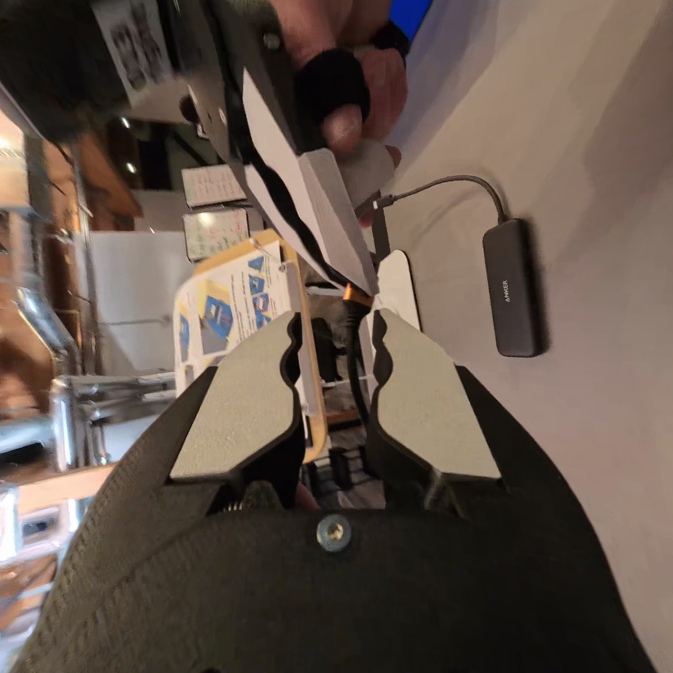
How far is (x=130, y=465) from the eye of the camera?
0.208 feet

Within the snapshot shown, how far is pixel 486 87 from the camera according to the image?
26.1 cm

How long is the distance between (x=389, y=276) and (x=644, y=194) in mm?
305

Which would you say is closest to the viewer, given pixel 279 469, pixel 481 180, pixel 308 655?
pixel 308 655

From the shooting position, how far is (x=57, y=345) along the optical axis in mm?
2766

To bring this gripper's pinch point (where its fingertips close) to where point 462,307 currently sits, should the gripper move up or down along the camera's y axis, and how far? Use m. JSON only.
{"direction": "up", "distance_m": 0.023}

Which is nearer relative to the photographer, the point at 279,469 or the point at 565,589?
the point at 565,589

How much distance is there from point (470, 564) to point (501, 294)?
264 millimetres

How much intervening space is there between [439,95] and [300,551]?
42.3 centimetres

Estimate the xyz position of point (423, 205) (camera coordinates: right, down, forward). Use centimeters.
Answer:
(11.2, -16.9, 36.3)

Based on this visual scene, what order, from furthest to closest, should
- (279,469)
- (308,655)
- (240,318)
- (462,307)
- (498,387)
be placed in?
(240,318)
(462,307)
(498,387)
(279,469)
(308,655)

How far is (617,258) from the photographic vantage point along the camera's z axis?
18.8 centimetres

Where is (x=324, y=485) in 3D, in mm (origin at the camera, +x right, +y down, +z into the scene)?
(-107, 1317, 2493)

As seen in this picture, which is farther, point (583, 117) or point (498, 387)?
point (498, 387)

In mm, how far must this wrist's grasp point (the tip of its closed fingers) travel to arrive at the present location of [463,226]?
239

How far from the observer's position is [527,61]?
8.85 inches

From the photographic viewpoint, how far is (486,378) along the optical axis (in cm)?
30.5

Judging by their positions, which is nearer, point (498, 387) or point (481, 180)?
point (481, 180)

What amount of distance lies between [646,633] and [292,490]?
0.925 ft

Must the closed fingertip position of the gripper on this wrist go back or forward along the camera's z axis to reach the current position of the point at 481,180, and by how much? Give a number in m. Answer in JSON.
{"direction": "forward", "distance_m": 0.124}

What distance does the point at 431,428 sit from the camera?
72mm

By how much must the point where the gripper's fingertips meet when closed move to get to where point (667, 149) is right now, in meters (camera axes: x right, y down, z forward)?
(0.188, -0.096, 0.018)

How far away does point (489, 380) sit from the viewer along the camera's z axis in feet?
0.985

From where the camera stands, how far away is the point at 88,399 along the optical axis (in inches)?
110.32

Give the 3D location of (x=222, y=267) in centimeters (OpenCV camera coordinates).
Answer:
(-18.6, -11.1, 45.8)

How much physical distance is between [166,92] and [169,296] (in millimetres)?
3560

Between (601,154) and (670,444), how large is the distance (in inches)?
7.56
